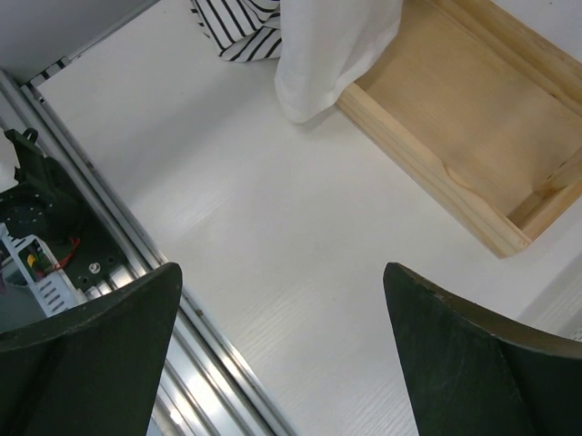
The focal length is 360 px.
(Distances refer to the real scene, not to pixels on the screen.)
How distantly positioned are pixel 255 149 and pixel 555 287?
0.404 meters

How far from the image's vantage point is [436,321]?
0.326 ft

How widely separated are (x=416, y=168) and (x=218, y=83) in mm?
308

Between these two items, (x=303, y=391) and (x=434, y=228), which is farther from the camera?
(x=434, y=228)

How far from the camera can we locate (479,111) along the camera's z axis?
47.6 centimetres

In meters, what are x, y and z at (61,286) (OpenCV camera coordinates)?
(-0.292, 0.084, 0.449)

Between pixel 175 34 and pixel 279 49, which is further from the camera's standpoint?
pixel 175 34

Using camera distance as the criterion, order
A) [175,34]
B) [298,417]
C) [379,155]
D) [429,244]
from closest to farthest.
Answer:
[298,417]
[429,244]
[379,155]
[175,34]

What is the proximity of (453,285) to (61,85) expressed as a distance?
0.629 meters

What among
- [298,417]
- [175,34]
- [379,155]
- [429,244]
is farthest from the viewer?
[175,34]

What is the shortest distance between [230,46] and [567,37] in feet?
1.588

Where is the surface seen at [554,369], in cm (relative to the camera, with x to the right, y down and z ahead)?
(4.2, 2.4, 5.6)

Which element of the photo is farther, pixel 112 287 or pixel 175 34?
pixel 175 34

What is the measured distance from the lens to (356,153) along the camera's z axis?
1.561ft

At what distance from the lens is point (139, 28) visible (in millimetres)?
566

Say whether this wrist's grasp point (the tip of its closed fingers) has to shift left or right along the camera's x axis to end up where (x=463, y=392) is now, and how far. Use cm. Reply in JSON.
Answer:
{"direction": "right", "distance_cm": 4.5}

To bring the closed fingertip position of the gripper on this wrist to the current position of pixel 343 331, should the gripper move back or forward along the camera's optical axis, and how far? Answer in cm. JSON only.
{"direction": "forward", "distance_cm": 26.4}

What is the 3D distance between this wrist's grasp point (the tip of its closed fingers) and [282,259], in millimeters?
295

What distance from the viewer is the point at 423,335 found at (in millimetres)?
108

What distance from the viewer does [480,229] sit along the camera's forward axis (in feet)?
1.351

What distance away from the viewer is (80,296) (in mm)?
444

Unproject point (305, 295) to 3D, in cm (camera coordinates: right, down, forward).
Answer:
(1.7, 9.0, 42.8)

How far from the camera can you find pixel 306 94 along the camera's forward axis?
43.6cm

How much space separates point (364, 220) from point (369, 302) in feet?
0.331

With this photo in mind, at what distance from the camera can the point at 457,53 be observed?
1.651ft

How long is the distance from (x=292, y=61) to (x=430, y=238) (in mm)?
267

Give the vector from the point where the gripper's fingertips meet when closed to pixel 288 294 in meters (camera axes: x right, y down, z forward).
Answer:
(0.001, 0.069, 0.280)
